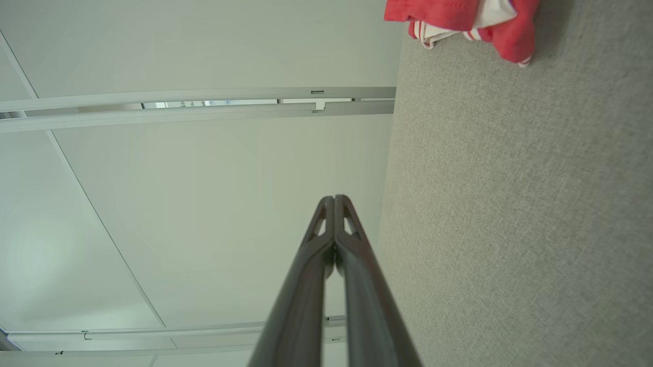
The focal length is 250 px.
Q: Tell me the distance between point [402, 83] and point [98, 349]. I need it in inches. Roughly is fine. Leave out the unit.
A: 80
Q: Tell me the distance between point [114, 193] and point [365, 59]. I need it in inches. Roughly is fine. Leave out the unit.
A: 35
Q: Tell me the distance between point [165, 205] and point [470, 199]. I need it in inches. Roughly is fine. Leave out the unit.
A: 36
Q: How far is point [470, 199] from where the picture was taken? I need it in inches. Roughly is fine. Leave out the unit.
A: 8
